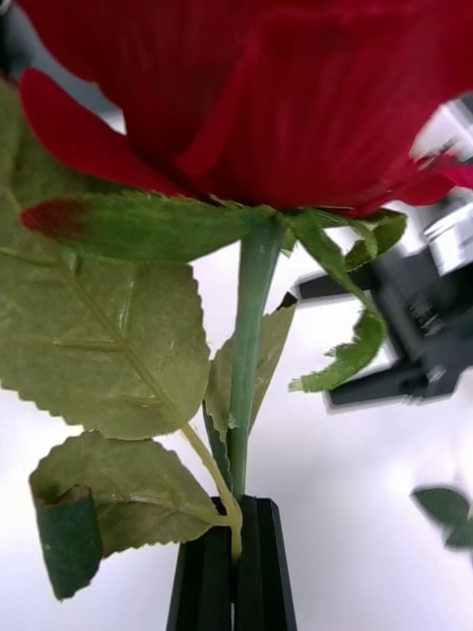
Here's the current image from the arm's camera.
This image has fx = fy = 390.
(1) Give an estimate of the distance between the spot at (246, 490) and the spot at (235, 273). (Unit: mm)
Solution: approx 240mm
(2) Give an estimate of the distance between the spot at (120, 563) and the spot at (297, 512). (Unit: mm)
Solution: approx 169mm
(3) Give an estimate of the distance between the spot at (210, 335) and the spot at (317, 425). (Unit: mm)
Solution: approx 155mm
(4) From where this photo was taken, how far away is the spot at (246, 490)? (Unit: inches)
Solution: The camera is 14.4in from the spot at (246, 490).
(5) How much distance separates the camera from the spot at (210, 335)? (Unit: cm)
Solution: Close to 41.9cm.
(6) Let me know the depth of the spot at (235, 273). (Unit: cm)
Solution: Around 46.8cm.
